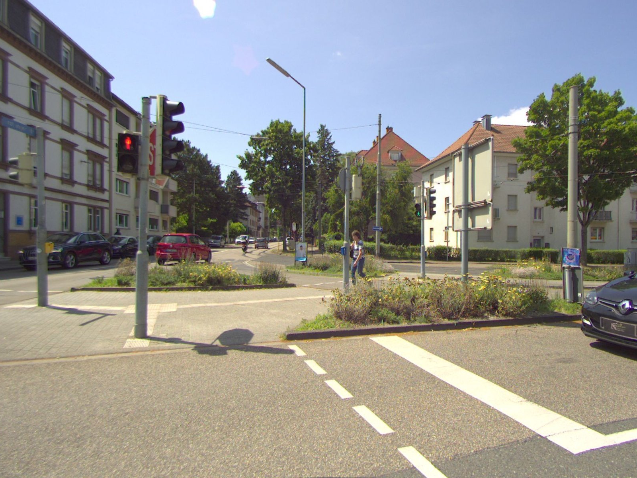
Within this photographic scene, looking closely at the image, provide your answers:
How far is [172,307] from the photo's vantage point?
298 inches

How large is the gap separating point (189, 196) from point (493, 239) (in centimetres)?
3771

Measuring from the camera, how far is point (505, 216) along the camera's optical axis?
3709 cm

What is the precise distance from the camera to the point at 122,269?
436 inches

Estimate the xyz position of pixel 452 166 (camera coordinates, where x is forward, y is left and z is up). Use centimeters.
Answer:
(911, -315, 163)

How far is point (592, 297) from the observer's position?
5.44m

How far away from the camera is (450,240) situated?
3817cm

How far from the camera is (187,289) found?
398 inches

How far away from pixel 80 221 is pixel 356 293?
27.6m

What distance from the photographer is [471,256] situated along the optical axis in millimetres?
32528

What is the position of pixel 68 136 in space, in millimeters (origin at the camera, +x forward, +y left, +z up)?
(26757, 16482, 6526)

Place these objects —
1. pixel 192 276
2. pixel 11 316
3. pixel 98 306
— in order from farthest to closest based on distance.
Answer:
1. pixel 192 276
2. pixel 98 306
3. pixel 11 316

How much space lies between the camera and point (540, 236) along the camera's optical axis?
126 ft

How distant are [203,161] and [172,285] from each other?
48.9 metres

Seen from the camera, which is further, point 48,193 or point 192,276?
point 48,193

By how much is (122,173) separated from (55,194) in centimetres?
2404

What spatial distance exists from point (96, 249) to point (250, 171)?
2478 centimetres

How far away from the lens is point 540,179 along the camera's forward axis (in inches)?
971

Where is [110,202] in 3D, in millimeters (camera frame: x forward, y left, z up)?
(32609, 16805, 2873)

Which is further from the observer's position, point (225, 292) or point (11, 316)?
point (225, 292)

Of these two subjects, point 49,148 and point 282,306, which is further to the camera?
point 49,148

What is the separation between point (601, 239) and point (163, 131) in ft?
149

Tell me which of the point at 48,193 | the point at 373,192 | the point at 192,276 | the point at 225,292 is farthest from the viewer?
the point at 373,192
